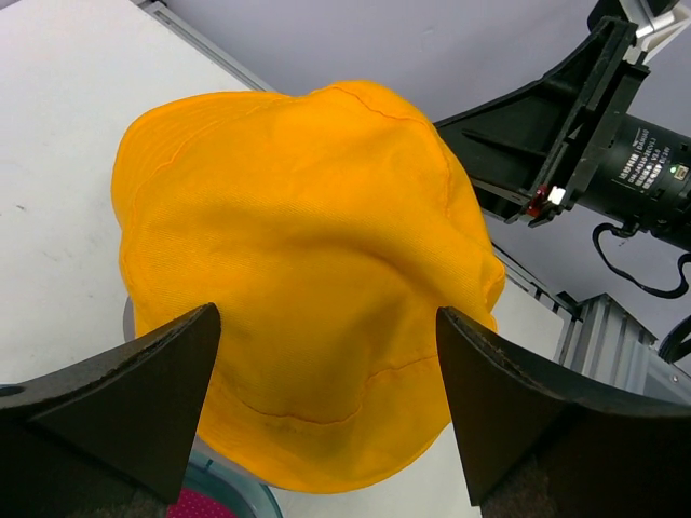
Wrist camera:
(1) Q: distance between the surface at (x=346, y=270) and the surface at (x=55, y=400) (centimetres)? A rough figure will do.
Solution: 10
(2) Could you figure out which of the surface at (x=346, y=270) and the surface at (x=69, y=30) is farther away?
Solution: surface at (x=69, y=30)
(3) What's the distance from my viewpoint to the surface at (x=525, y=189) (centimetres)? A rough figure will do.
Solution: 23
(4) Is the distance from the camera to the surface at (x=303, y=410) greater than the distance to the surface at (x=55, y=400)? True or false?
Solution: True.
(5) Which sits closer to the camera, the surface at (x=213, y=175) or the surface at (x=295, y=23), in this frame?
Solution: surface at (x=213, y=175)
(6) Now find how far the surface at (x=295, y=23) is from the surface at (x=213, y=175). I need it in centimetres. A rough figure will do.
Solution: 39
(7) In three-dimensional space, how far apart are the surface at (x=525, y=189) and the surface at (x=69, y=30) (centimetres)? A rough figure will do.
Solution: 48
